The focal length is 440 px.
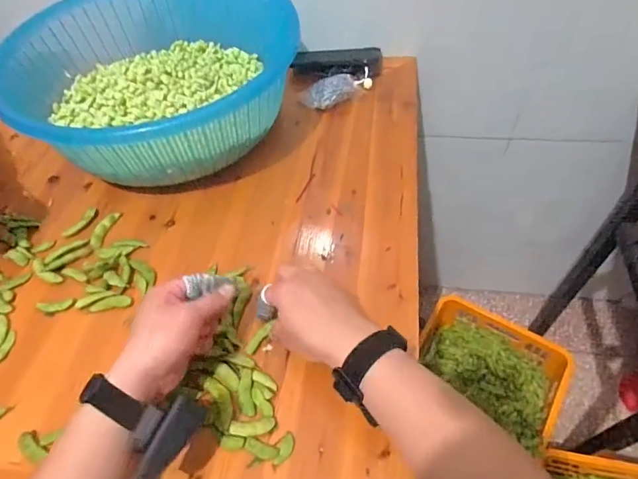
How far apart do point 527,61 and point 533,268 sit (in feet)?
1.697

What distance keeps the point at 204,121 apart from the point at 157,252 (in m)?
0.181

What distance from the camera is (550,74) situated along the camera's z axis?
3.468 feet

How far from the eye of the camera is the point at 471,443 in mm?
315

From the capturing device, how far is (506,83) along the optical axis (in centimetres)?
112.8

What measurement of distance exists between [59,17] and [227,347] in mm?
607

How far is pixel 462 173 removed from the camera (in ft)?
3.904

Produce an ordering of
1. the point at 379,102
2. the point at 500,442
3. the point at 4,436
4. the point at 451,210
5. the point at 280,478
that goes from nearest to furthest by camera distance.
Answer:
1. the point at 500,442
2. the point at 280,478
3. the point at 4,436
4. the point at 379,102
5. the point at 451,210

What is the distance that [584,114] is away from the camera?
1.031 m

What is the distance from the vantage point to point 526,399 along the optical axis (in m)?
1.002

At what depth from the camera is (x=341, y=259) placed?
551 millimetres

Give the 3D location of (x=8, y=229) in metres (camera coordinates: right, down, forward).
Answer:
(-0.430, -0.014, 0.616)

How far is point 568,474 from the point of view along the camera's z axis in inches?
38.20

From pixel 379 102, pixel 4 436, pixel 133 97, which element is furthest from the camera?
pixel 379 102

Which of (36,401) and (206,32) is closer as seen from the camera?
(36,401)

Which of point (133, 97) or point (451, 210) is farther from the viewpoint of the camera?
point (451, 210)

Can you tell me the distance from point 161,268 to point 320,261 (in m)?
0.200

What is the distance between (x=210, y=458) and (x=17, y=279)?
1.158 ft

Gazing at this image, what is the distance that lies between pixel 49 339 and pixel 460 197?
1.010 metres

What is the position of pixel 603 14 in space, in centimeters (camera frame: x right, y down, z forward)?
(62.3, -49.1, 97.2)

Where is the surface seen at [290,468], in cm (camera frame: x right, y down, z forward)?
(-2.7, 21.1, 41.0)

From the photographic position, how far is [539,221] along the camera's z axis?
112.1 cm

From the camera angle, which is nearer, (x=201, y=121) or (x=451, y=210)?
(x=201, y=121)
